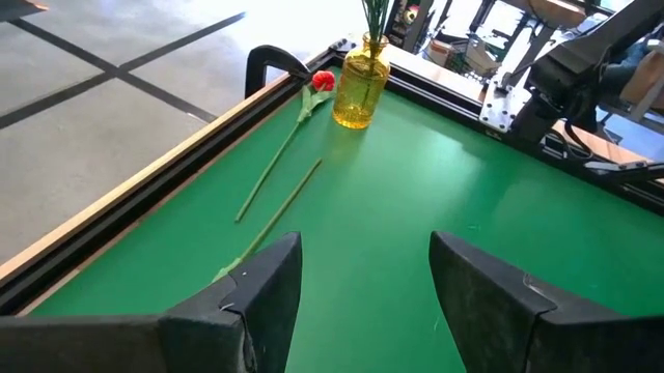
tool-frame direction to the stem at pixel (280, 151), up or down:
down
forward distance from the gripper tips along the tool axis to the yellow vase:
384 mm
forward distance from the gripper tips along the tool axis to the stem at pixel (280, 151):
323 mm
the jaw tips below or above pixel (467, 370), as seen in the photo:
above
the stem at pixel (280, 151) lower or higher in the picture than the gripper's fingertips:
higher
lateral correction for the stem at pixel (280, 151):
left
